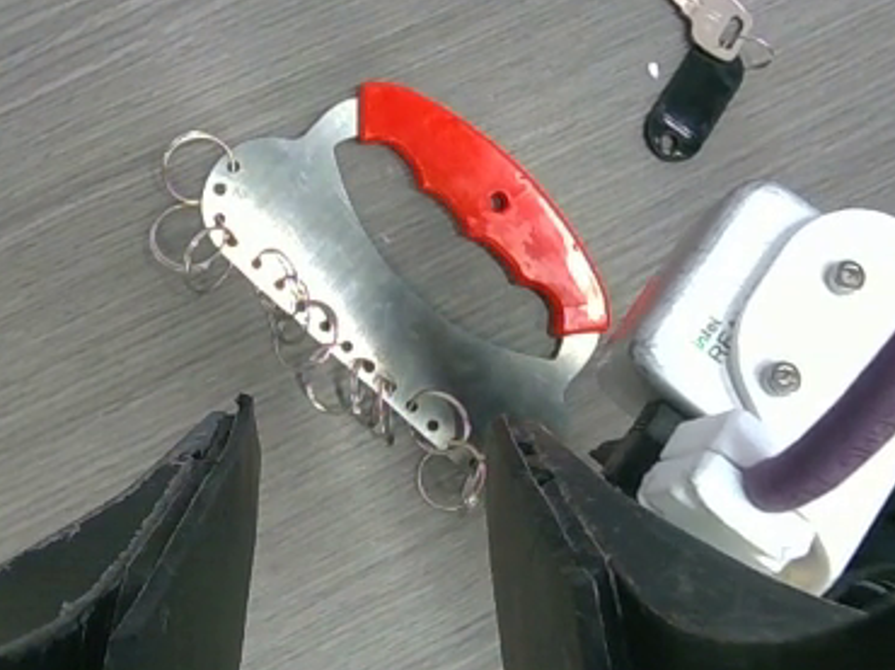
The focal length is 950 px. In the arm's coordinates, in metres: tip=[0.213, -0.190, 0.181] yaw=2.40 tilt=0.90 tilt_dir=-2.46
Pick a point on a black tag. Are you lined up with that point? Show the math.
Black tag: pixel (693, 102)
Spot straight below the gripper: (282, 379)
Error right in the picture ~ 0.144 m
Error up in the picture ~ 0.098 m
Picture right, in the arm's axes = (cos(yaw), sin(yaw)) = (cos(2.40), sin(2.40)) = (-0.737, 0.675)
Picture up, in the arm's axes = (-sin(yaw), cos(yaw)) = (-0.675, -0.737)
Move = error right * picture right + error up * picture up = 0.144 * (-0.737, 0.675) + 0.098 * (-0.675, -0.737) = (-0.172, 0.025) m
Goal = tip + move = (0.213, -0.190) + (-0.172, 0.025) = (0.041, -0.165) m
Length of the move = sqrt((-0.172)**2 + 0.025**2) = 0.174 m
Lined up (within 0.02 m)? 0.174 >= 0.02, so no
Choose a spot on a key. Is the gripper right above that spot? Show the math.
Key: pixel (719, 22)
Spot straight below the gripper: (282, 379)
Error right in the picture ~ 0.153 m
Error up in the picture ~ 0.126 m
Picture right, in the arm's axes = (cos(yaw), sin(yaw)) = (cos(2.40), sin(2.40)) = (-0.737, 0.675)
Picture up, in the arm's axes = (-sin(yaw), cos(yaw)) = (-0.675, -0.737)
Move = error right * picture right + error up * picture up = 0.153 * (-0.737, 0.675) + 0.126 * (-0.675, -0.737) = (-0.198, 0.010) m
Goal = tip + move = (0.213, -0.190) + (-0.198, 0.010) = (0.015, -0.180) m
Length of the move = sqrt((-0.198)**2 + 0.010**2) = 0.198 m
Lined up (within 0.02 m)? 0.198 >= 0.02, so no
